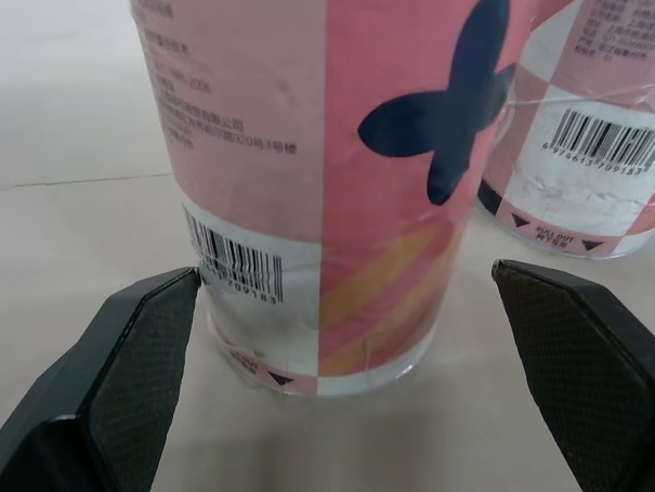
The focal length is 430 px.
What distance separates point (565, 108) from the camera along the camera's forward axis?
0.391ft

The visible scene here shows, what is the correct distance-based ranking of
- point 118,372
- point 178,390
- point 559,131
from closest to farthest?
point 118,372 → point 178,390 → point 559,131

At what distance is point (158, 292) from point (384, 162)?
0.049 metres

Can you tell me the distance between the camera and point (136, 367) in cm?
6.8

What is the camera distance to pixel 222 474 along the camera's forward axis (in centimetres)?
9.3

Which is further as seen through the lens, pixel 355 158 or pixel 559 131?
pixel 559 131

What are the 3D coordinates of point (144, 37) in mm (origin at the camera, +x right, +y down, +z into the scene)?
(-29, -33, 67)

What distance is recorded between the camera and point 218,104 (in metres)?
0.063

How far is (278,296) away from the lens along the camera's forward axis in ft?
0.275

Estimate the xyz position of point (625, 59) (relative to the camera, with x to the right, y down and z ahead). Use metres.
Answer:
(0.075, -0.047, 0.106)

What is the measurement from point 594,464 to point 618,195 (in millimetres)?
92

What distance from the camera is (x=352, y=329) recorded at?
0.295 ft

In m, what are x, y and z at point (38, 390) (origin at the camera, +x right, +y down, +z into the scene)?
(-0.040, 0.020, 0.058)

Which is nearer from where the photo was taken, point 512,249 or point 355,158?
point 355,158

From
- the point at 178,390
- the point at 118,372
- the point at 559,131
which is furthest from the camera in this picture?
the point at 559,131

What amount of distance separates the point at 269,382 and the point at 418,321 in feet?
0.132

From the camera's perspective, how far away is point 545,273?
0.281 feet

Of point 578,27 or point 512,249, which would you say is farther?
point 512,249

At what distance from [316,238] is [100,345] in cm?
3.7

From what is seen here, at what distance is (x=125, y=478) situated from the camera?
0.207ft

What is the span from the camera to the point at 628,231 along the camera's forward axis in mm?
140

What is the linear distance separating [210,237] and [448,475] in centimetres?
7.3

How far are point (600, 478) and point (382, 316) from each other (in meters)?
0.045
